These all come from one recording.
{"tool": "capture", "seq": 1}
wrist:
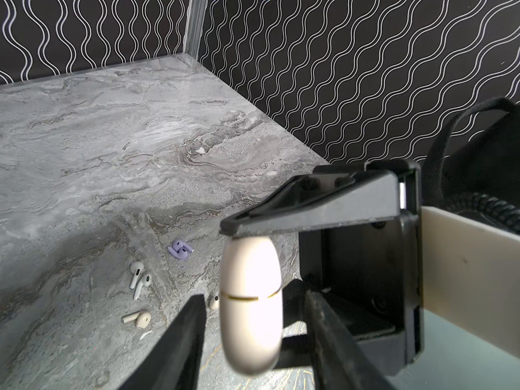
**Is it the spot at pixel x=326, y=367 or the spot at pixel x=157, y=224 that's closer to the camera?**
the spot at pixel x=326, y=367

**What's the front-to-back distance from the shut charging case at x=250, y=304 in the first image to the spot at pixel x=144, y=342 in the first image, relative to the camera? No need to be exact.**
205 mm

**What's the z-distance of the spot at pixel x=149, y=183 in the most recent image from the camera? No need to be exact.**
394 mm

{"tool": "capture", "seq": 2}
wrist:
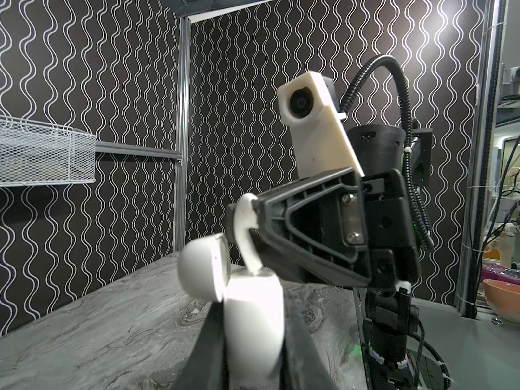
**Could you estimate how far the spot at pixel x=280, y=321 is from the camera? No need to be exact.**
72 mm

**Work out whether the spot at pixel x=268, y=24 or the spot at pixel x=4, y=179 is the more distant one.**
the spot at pixel x=268, y=24

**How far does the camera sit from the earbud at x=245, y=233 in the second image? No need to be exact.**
95 mm

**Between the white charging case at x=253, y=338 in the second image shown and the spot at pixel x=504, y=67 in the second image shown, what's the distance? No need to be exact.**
879 mm

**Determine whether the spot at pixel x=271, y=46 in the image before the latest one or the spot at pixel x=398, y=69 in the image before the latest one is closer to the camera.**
the spot at pixel x=398, y=69 in the image before the latest one

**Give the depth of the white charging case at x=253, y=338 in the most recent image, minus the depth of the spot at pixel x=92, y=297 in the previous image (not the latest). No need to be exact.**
-212 mm

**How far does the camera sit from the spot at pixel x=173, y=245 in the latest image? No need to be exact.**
990 mm

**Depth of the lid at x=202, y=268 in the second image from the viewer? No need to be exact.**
75 mm

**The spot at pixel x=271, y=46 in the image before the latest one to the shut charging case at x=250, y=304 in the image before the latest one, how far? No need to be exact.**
708 mm

